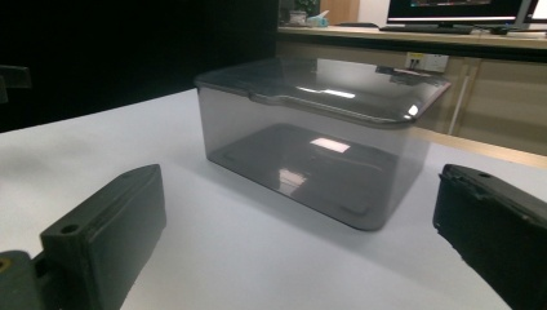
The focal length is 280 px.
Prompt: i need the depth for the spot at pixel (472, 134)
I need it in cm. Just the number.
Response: 132.3

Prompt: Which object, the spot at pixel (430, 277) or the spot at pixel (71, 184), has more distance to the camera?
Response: spot at pixel (71, 184)

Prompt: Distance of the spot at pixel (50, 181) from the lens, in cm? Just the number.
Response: 30.8

